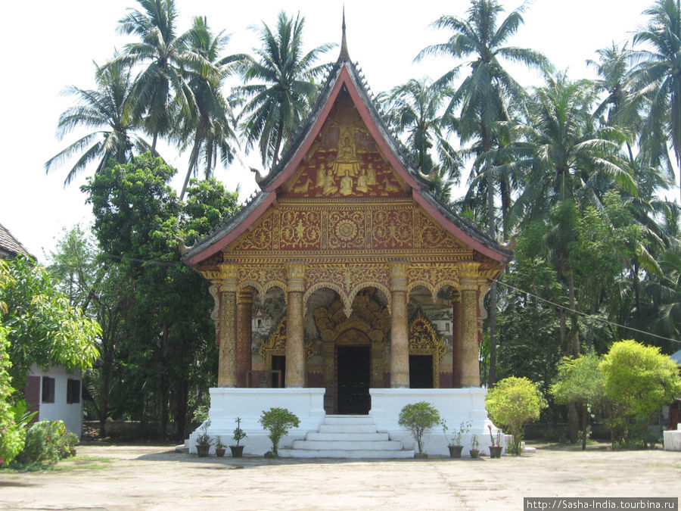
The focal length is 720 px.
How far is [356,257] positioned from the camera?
55.8ft

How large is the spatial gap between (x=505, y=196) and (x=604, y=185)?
5914 mm

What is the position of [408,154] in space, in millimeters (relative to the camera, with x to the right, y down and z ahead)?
(1597, -2391, 16891)

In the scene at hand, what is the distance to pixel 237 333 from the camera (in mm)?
17422

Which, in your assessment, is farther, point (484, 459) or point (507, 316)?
point (507, 316)

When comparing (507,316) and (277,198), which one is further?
(507,316)

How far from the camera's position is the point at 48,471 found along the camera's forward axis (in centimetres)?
1212

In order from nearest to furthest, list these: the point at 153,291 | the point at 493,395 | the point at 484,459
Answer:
the point at 484,459 < the point at 493,395 < the point at 153,291

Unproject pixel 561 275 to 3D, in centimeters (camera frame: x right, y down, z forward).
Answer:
(923, 85, 2986)

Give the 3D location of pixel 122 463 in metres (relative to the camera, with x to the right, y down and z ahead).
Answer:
(-4.30, 4.12, 14.16)

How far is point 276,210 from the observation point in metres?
17.3

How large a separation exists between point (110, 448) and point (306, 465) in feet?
30.0

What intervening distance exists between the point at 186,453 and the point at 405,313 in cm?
618

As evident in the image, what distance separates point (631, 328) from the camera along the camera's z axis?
1192 inches

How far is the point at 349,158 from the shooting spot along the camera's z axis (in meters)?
17.4

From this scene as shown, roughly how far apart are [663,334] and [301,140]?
23227 mm

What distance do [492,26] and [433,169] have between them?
737 inches

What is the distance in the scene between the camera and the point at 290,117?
111 feet

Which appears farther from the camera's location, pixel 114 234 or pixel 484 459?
pixel 114 234

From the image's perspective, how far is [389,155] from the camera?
16672 mm

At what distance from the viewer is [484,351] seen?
4038cm

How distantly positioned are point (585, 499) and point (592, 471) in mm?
3925

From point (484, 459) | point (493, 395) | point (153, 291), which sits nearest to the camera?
point (484, 459)
